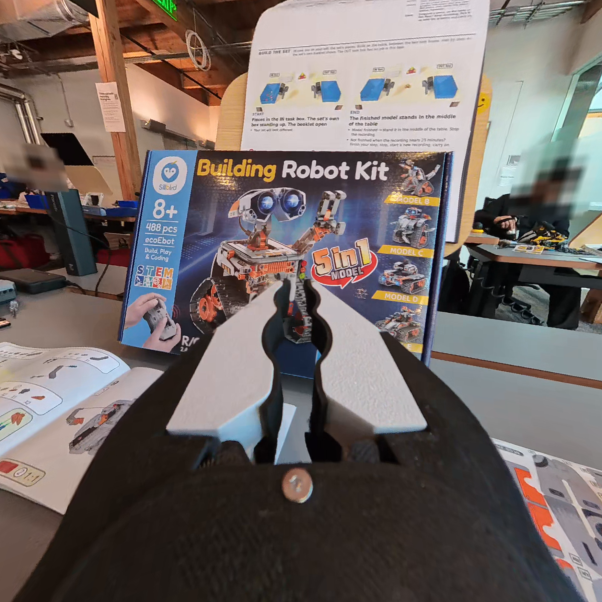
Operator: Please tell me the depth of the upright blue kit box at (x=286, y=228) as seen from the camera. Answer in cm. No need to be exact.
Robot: 26 cm
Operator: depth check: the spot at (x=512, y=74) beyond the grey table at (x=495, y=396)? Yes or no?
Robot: yes
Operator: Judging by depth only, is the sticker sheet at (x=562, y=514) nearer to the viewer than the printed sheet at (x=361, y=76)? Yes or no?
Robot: yes
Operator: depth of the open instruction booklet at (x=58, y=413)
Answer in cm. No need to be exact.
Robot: 22 cm
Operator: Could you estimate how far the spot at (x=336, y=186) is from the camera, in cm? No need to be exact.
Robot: 25 cm
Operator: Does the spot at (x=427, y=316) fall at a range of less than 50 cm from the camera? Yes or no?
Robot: yes
